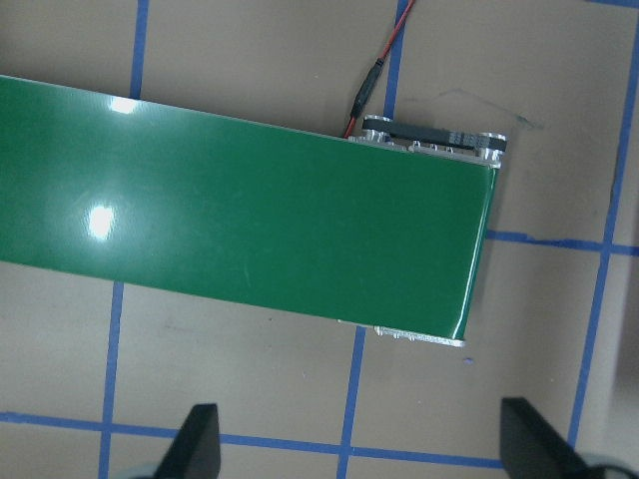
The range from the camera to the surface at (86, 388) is 46.6 centimeters.
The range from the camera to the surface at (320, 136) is 38.4 centimeters.
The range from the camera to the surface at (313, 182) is 38.9 centimeters.
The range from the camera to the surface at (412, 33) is 44.2 centimeters.
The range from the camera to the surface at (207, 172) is 38.7 centimeters.
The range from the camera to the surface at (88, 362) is 46.3 centimeters.
